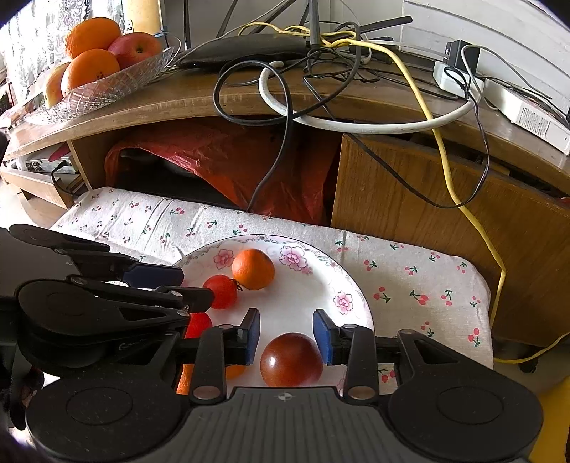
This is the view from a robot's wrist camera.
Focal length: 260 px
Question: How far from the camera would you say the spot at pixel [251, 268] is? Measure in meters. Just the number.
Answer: 0.208

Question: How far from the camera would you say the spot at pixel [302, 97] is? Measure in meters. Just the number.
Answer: 0.185

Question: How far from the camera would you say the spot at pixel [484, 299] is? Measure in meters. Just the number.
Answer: 0.200

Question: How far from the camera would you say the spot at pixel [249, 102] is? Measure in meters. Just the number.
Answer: 0.190

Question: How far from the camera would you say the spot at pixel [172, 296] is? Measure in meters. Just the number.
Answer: 0.141

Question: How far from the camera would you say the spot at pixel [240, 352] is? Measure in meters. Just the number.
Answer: 0.095

